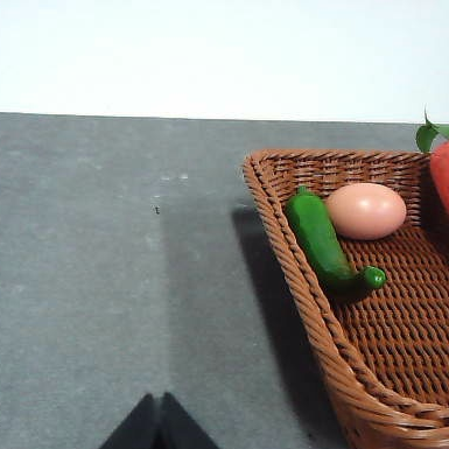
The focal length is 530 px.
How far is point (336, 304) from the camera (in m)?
0.337
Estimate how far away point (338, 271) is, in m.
0.329
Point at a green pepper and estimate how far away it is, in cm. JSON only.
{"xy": [345, 285], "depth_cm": 31.5}
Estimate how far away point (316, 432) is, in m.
0.269
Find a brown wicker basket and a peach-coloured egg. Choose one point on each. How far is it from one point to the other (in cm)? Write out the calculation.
Brown wicker basket: pixel (421, 360), depth ≈ 30.0 cm
Peach-coloured egg: pixel (366, 210), depth ≈ 39.4 cm
Difference in the image plane ≈ 9.7 cm
Depth difference = 39.4 - 30.0 = 9.4 cm
Distance = √(difference in the image plane² + depth difference²) = √(9.7² + 9.4²) = 13.5 cm
